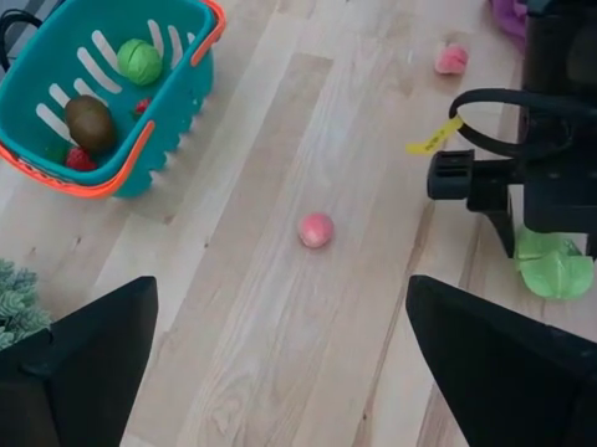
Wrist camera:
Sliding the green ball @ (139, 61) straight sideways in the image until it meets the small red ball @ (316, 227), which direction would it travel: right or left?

Right

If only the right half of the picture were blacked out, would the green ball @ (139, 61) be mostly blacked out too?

No

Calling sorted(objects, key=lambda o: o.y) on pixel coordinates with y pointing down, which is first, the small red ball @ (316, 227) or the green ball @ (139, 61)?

The green ball

